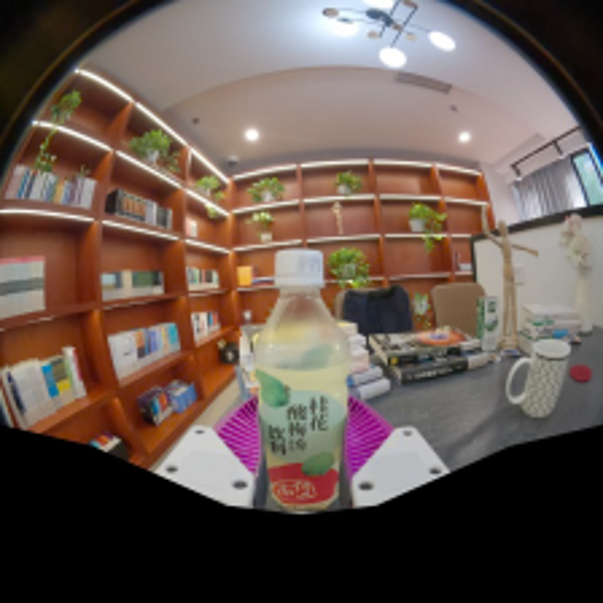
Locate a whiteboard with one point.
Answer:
(539,270)

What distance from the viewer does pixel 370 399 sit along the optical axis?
34.4cm

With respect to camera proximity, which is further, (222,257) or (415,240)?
(222,257)

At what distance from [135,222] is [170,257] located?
1.876ft

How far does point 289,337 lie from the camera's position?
102 millimetres

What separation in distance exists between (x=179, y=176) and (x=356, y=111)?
163.2 centimetres

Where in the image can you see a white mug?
[542,375]

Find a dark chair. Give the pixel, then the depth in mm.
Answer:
(380, 308), 1048 mm

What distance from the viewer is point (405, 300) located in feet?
3.236

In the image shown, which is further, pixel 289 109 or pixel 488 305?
pixel 289 109

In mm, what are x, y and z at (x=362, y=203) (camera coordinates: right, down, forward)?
(652, -1073, 2395)

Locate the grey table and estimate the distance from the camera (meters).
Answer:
(485, 418), 0.208 meters

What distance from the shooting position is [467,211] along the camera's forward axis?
2.225 meters

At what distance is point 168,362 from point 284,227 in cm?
186.3

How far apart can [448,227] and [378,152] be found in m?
1.161

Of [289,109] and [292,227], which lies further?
[292,227]

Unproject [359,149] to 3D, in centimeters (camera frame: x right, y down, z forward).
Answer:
(63.5, -170.2, 220.3)

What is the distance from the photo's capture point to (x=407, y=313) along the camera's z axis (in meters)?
0.971

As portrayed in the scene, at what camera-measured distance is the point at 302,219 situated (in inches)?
93.18

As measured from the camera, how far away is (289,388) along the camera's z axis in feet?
0.323

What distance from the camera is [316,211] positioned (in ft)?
8.163

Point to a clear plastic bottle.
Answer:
[302,405]
